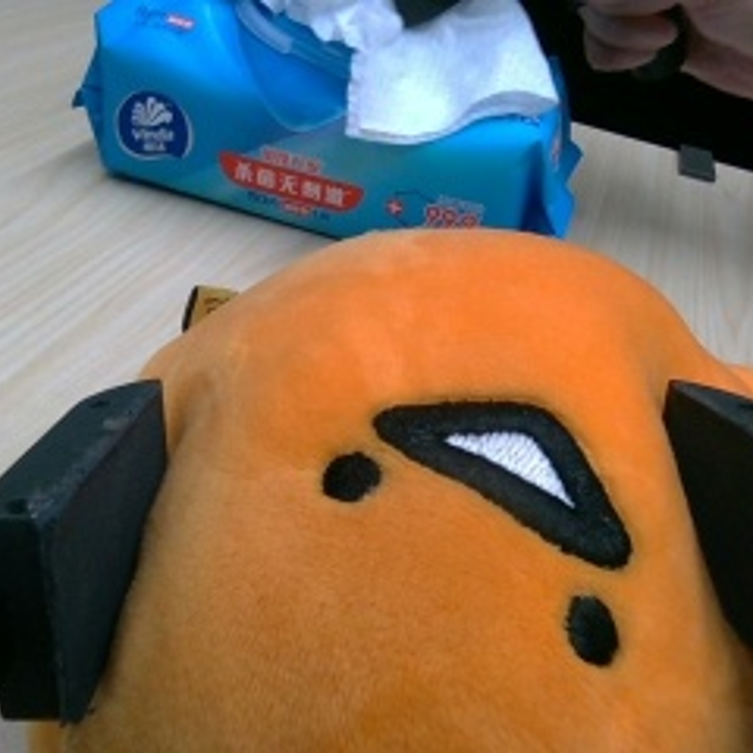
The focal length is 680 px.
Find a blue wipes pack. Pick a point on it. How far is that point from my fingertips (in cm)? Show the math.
Where the fingertips would meet: at (409, 422), depth ≈ 11.4 cm
Blue wipes pack: at (211, 95), depth ≈ 26.7 cm
Forward = object depth - fingertip depth = 26.7 - 11.4 = 15.3 cm
Right of the fingertips ≈ -6.5 cm
Down from the fingertips ≈ -11.8 cm
Distance = sqrt(forward^2 + right^2 + down^2) = sqrt(15.3^2 + (-6.5)^2 + (-11.8)^2) = 20.4 cm
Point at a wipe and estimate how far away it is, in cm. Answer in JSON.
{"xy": [456, 70], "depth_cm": 25.5}
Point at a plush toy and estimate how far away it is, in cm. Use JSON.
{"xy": [421, 588], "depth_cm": 6.9}
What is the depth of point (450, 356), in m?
0.084
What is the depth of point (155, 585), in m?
0.077
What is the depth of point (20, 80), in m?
0.379
